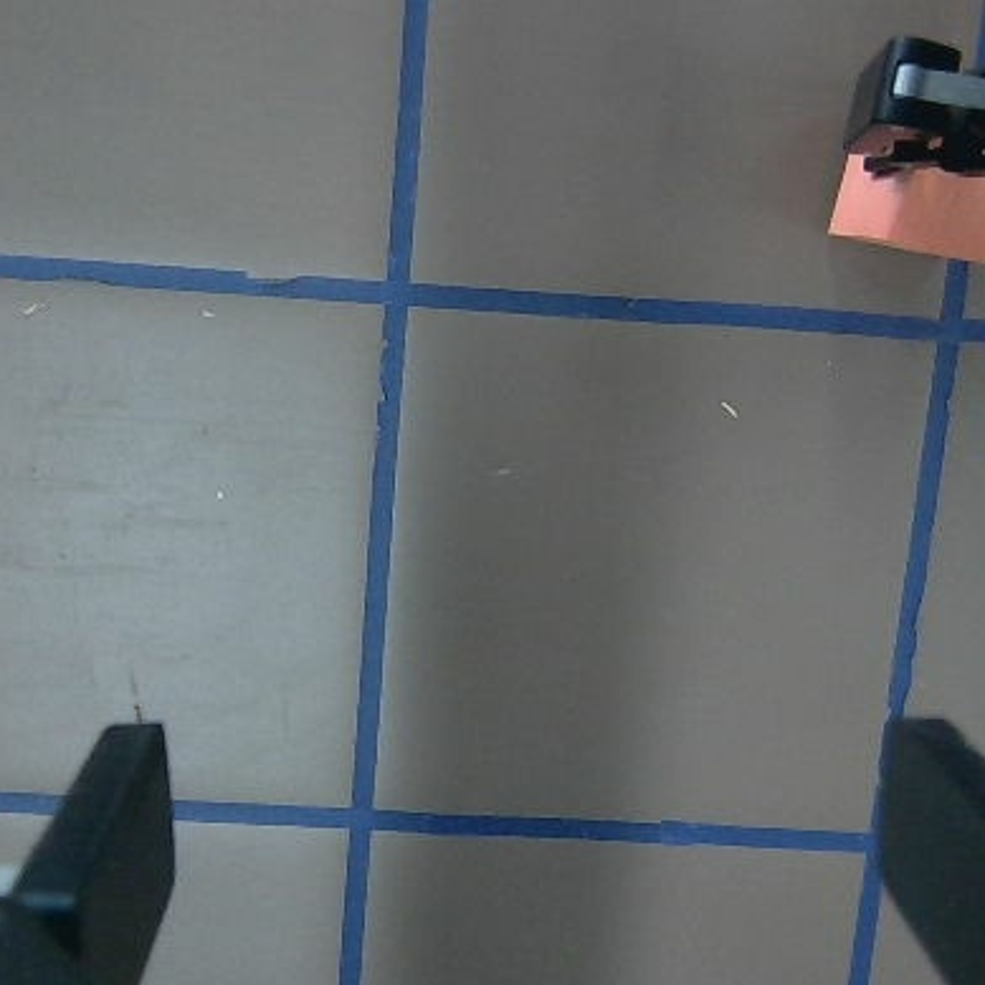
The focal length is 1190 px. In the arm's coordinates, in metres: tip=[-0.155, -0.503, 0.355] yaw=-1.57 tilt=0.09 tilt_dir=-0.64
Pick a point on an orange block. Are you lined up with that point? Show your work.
Orange block: at (938, 213)
Spot straight below the gripper: (440, 437)
Gap right in the picture ≈ 0.186 m
Gap up in the picture ≈ 0.088 m
Picture right, in the arm's axes = (cos(yaw), sin(yaw)) = (cos(-1.57), sin(-1.57)) = (0.001, -1.000)
Picture up, in the arm's axes = (-sin(yaw), cos(yaw)) = (1.000, 0.001)
Move = gap right × picture right + gap up × picture up = 0.186 × (0.001, -1.000) + 0.088 × (1.000, 0.001) = (0.088, -0.186) m
New position = tip + move = (-0.155, -0.503) + (0.088, -0.186) = (-0.067, -0.689) m
Distance to move = √(0.088² + (-0.186)²) = 0.206 m
Lined up (within 0.02 m)? 0.206 ≥ 0.02, so no
